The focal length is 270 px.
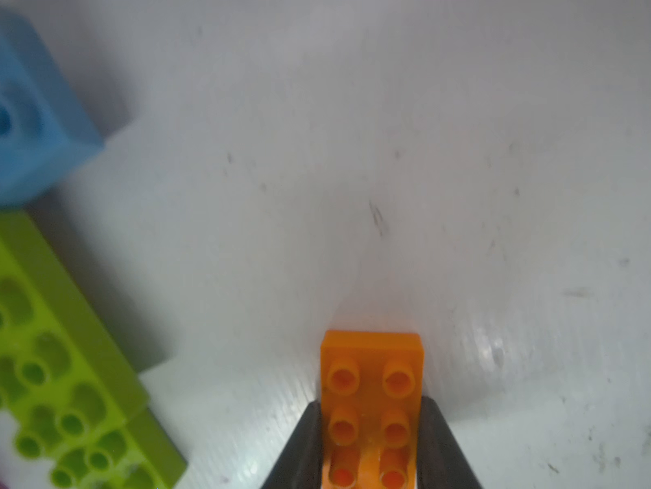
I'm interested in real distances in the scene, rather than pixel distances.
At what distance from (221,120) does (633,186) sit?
121 millimetres

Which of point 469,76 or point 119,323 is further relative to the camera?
point 119,323

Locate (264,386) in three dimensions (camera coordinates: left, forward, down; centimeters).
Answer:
(2.1, 9.8, 4.7)

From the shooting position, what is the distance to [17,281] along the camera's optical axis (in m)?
0.08

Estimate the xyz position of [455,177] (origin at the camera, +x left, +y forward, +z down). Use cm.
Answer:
(-3.9, 7.9, -1.9)

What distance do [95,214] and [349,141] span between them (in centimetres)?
8.1

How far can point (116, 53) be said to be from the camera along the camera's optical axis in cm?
8.0

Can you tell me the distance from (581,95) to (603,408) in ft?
0.31

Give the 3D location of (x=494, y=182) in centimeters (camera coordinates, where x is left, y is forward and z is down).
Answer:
(-5.0, 7.9, -1.7)

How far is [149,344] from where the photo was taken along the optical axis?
96 millimetres

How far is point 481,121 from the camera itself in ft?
0.25

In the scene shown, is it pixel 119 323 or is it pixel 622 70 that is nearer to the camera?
pixel 622 70

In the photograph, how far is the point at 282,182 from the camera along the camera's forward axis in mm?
84

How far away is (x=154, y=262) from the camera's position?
0.297ft

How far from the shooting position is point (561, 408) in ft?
0.29

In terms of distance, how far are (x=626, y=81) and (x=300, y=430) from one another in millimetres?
128

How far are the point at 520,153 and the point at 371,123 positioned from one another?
44mm

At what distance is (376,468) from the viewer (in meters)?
0.09

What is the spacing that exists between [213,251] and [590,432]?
141 mm

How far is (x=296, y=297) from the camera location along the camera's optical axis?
0.09 metres
